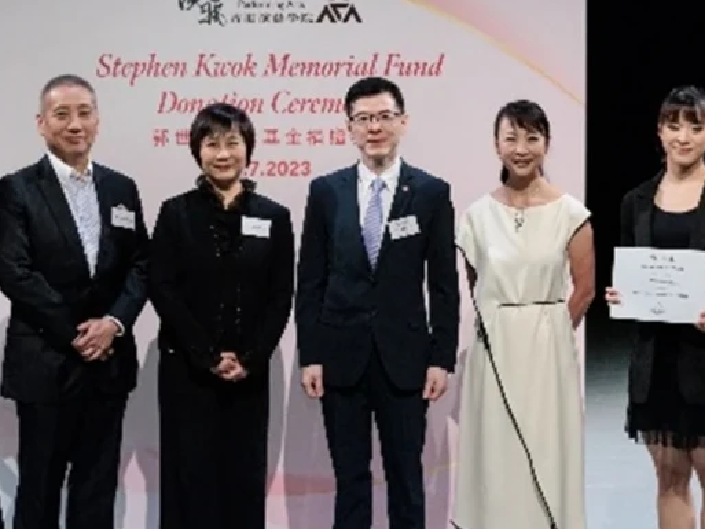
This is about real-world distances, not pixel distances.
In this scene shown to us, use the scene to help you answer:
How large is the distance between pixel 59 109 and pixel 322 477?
65.7 inches

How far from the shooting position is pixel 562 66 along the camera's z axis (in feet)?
15.5

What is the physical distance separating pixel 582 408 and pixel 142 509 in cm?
167

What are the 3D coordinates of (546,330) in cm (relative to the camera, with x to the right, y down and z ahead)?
(55, 19, 394)

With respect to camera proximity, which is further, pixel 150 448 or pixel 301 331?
pixel 150 448

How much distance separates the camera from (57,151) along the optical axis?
13.0 ft

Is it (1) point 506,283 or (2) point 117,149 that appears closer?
(1) point 506,283

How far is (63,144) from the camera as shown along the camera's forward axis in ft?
12.9

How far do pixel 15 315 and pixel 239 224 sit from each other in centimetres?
70

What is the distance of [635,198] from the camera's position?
385 centimetres

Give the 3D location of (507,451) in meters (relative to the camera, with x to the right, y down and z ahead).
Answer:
(0.45, 0.54, 3.98)

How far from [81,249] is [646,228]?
1588 millimetres

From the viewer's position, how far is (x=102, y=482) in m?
4.03

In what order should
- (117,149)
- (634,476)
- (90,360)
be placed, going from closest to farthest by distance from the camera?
(90,360) → (117,149) → (634,476)

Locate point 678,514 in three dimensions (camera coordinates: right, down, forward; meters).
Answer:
(0.92, 0.70, 3.92)

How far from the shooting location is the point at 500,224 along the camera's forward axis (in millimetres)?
3958

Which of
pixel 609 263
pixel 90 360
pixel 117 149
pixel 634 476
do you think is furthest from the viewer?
pixel 609 263

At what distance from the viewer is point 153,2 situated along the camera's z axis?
463 centimetres

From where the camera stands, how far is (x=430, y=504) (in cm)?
484

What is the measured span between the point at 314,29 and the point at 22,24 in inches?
38.9

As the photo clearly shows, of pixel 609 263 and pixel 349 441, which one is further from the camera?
pixel 609 263

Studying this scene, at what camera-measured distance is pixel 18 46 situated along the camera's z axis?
4578 mm

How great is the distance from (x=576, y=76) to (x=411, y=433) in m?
1.47
